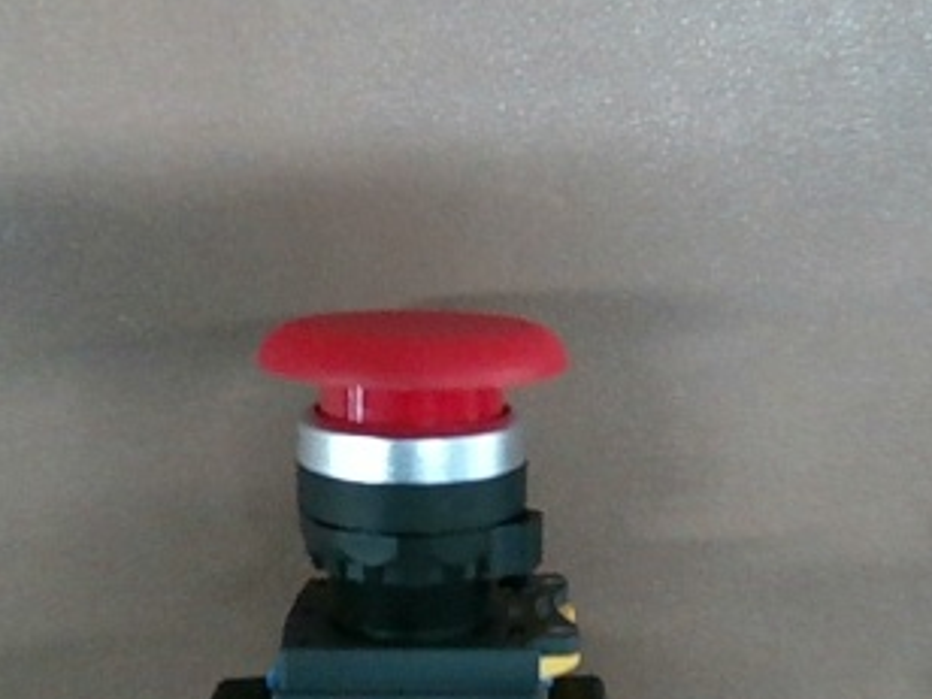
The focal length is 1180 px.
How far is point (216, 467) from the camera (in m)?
0.175
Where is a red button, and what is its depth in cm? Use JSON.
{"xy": [394, 370], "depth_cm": 13.6}
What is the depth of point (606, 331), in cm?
17.0
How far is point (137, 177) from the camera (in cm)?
16.8
